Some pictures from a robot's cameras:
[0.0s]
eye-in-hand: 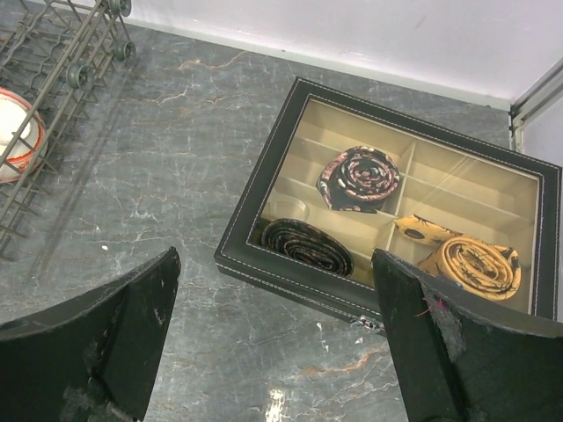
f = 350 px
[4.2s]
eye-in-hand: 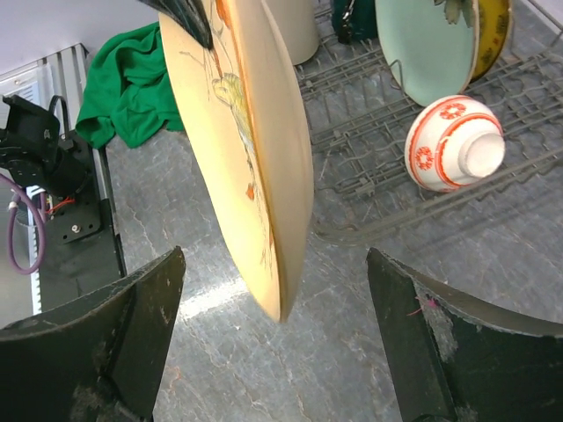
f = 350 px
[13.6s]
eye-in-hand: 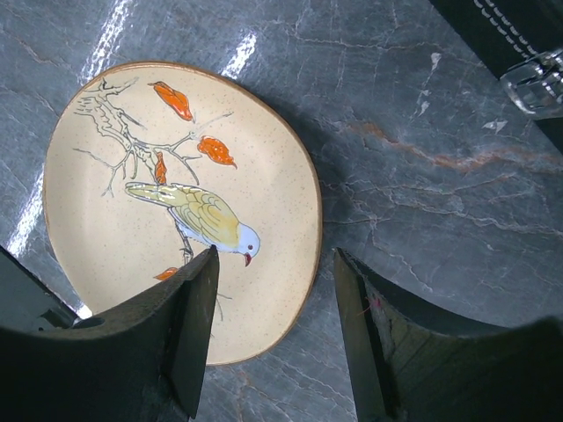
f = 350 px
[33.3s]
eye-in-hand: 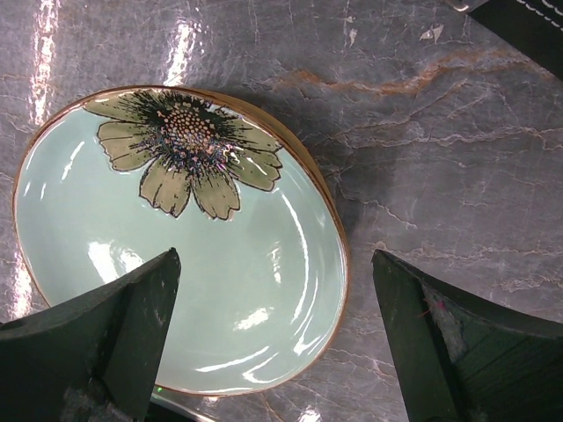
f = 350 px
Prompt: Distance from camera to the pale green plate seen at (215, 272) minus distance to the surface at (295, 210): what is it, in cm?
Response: Just about 3.2 centimeters.

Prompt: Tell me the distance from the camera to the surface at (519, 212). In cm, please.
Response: Roughly 19.0 centimeters.

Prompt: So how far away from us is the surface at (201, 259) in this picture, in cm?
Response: Roughly 21.0 centimeters.

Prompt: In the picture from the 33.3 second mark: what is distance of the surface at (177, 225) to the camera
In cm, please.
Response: The camera is 20.3 centimeters from the surface at (177, 225).

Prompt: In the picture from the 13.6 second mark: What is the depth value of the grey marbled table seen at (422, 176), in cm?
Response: About 19.9 centimeters from the camera.

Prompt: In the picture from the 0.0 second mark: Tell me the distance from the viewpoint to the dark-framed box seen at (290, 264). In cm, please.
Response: I'd estimate 33.4 centimeters.

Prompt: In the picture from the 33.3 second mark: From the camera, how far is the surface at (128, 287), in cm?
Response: Maybe 10.2 centimeters.

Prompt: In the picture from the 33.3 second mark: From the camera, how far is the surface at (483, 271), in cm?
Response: It's roughly 20.6 centimeters from the lens.

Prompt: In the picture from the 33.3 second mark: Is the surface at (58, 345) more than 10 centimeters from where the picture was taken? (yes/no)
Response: no

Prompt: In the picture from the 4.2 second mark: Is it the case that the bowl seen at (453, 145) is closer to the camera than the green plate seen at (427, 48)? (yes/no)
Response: yes

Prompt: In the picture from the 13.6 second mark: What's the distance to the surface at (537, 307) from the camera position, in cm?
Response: Estimated at 20.0 centimeters.

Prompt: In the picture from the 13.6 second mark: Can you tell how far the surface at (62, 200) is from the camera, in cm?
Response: About 24.3 centimeters.

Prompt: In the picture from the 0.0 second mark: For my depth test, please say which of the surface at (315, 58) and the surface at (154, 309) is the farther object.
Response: The surface at (315, 58) is further away.

